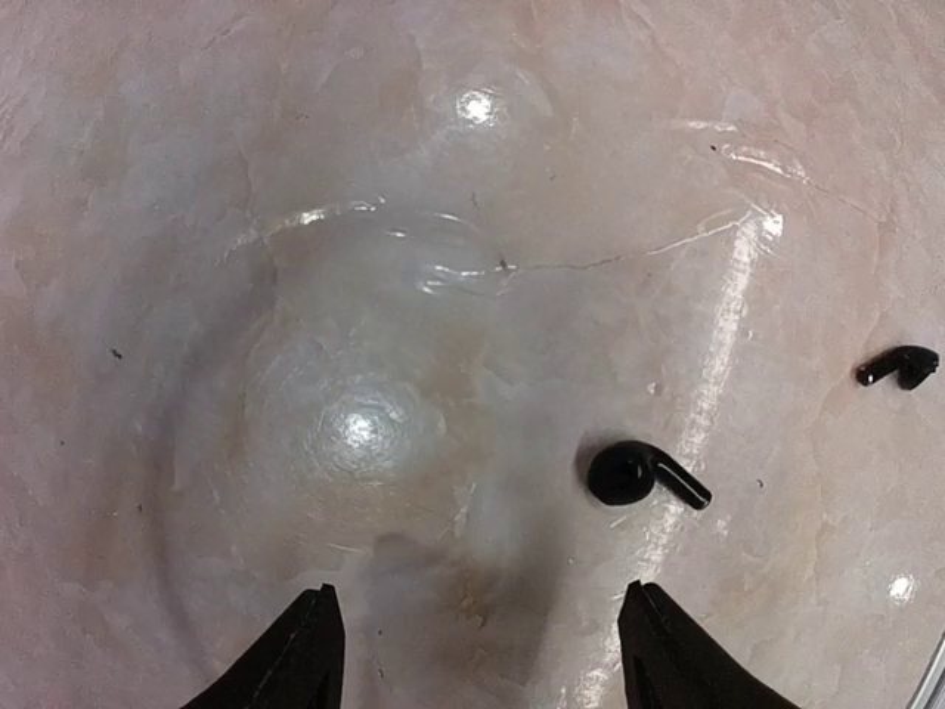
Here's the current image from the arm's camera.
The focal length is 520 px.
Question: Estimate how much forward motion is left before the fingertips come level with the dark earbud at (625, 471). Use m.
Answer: Roughly 0.035m.

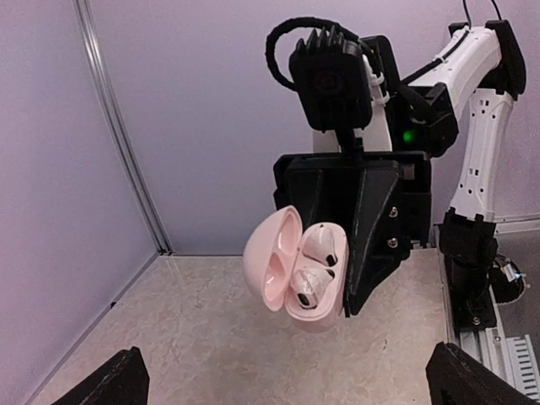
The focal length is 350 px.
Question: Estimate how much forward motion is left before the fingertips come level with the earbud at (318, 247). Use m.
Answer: Roughly 0.061m.

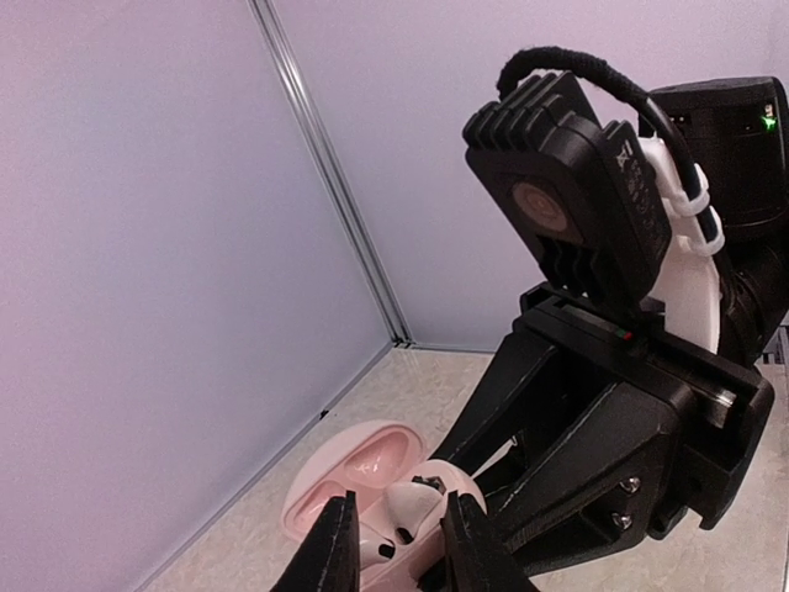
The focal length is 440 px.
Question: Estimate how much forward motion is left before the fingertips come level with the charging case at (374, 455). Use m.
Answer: Roughly 0.019m.

